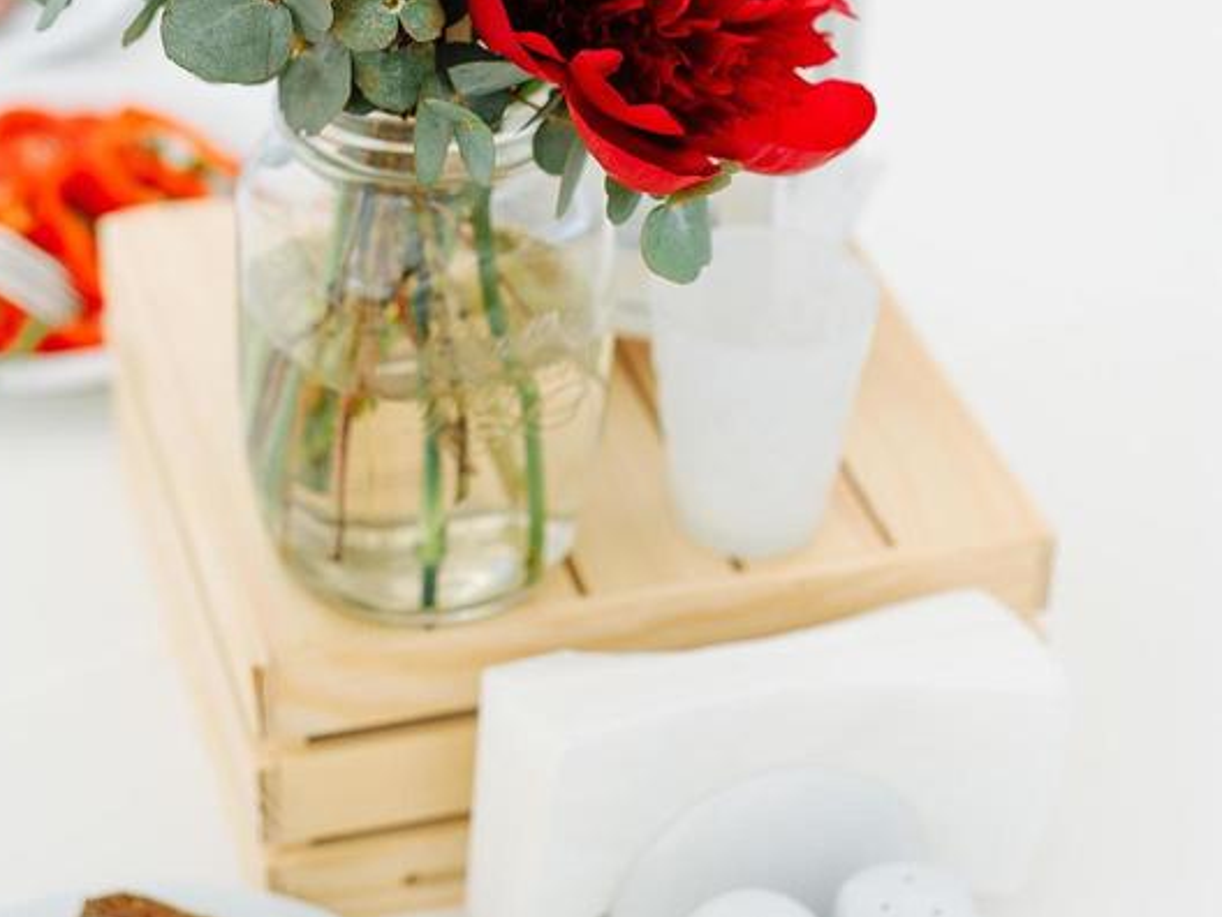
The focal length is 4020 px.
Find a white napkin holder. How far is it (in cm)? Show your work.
Pixel: (755, 776)
Edge pixels: (473, 841), (1065, 702)
Apparent span = sqrt((1065 - 473)**2 + (841 - 702)**2) = 608 px
Physical span ~ 16.9 cm
Depth = focal length * physical span / apparent span = 4020 * 16.9 / 608 = 111.7 cm
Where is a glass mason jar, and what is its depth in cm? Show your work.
Pixel: (417, 367)
Edge pixels: (389, 116), (445, 617)
Apparent span = sqrt((445 - 389)**2 + (617 - 116)**2) = 504 px
Physical span ~ 13.8 cm
Depth = focal length * physical span / apparent span = 4020 * 13.8 / 504 = 110.1 cm
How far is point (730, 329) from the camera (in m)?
1.16
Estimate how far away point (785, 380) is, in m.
1.12
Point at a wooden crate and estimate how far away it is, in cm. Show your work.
Pixel: (401, 691)
Edge pixels: (165, 600), (1047, 538)
Apparent span = sqrt((1047 - 165)**2 + (600 - 538)**2) = 884 px
Physical span ~ 25.5 cm
Depth = focal length * physical span / apparent span = 4020 * 25.5 / 884 = 116.0 cm
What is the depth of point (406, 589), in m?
1.13
